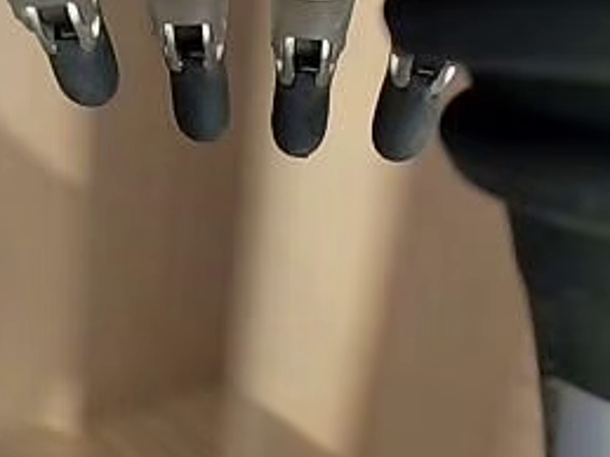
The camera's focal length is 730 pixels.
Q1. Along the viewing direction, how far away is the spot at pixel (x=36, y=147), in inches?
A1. 26.1in.

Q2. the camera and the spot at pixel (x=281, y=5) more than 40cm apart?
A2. No.

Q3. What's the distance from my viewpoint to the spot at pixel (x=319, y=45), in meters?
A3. 0.159m.

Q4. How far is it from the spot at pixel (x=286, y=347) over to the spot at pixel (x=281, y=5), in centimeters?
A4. 29.2cm.

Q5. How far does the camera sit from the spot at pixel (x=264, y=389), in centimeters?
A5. 44.7cm.

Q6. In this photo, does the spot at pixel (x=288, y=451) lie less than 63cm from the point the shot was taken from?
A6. Yes.

